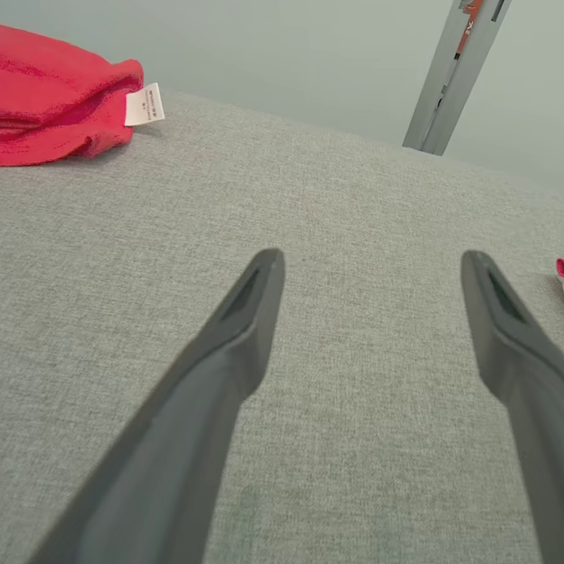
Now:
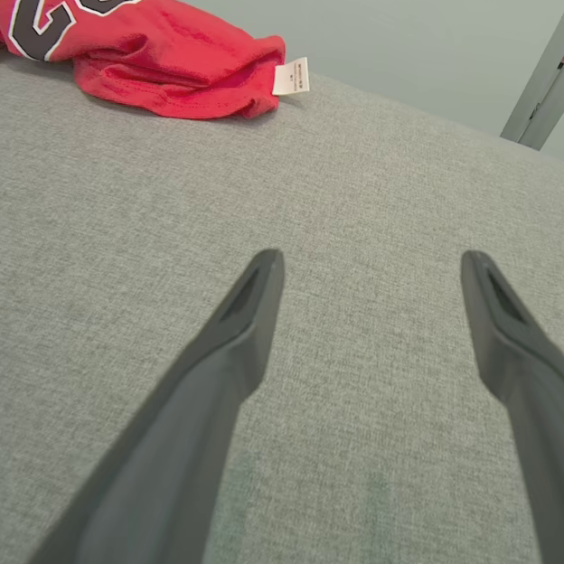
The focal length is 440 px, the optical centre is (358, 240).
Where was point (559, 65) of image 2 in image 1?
[451, 64]
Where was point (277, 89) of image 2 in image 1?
[130, 119]
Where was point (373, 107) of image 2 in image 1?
[248, 127]
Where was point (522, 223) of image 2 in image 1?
[403, 238]
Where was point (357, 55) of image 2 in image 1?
[248, 69]
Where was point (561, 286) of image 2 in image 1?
[441, 302]
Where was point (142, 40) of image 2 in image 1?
out of view
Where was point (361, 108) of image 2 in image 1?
[234, 129]
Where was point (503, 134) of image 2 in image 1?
[407, 136]
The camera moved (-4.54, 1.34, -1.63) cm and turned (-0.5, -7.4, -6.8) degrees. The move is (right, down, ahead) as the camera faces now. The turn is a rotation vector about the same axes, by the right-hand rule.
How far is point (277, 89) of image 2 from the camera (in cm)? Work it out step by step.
Same point in image 1: (130, 119)
Lens distortion: small
With the camera's turn undone = (130, 119) rotated by (0.5, 7.4, 6.8) degrees = (212, 100)
Disparity in x = 212 - 277 = -65 px
Pixels from centre = 212 - 358 = -146 px
Depth = (focal length * move right - pixels from centre * move ahead) / disparity = (440 * (-4.54) - (-146) * (-1.63)) / (-65) = (-1997.6 - 237.98) / (-65) = -2235.58 / (-65) = 34.4 cm
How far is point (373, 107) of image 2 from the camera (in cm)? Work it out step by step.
Same point in image 1: (248, 127)
Lens distortion: small
With the camera's turn undone = (248, 127) rotated by (0.5, 7.4, 6.8) degrees = (320, 117)
Disparity in x = 320 - 373 = -53 px
Pixels from centre = 320 - 358 = -38 px
Depth = (focal length * move right - pixels from centre * move ahead) / disparity = (440 * (-4.54) - (-38) * (-1.63)) / (-53) = (-1997.6 - 61.94) / (-53) = -2059.54 / (-53) = 38.9 cm
